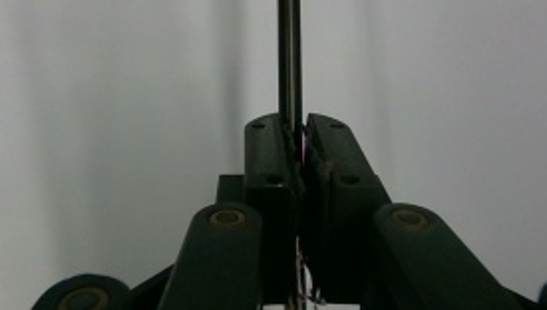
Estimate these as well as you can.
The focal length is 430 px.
(1) which is nearer, the rod at column 289, row 8 or point column 313, row 24
Tell me briefly.
Solution: The rod at column 289, row 8 is closer to the camera.
(2) For this image, is the camera closer to point column 339, row 171 or not, when compared with point column 357, row 38?
Solution: yes
(3) Determine whether point column 271, row 90 is located at a distance greater than 9 centimetres from the camera.
Solution: yes
(4) What's the depth of point column 259, row 84 in this frame? Tell me briefly.
Solution: 18.6 centimetres.
(5) Give me the range from the camera to point column 185, row 213. Tell me briefly.
Solution: It's about 19.2 centimetres away.
(6) What's the depth to point column 396, row 291? Tell me briefly.
Solution: Maybe 6.4 centimetres.
